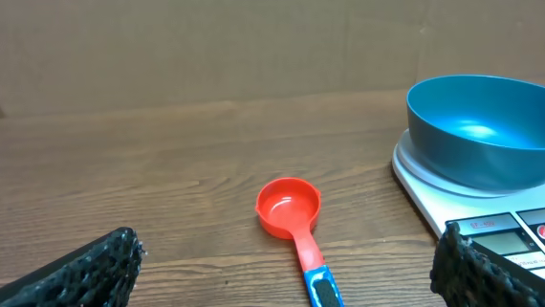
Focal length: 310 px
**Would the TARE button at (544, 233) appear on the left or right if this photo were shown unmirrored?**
Right

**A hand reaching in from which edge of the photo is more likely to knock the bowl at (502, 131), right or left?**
Right

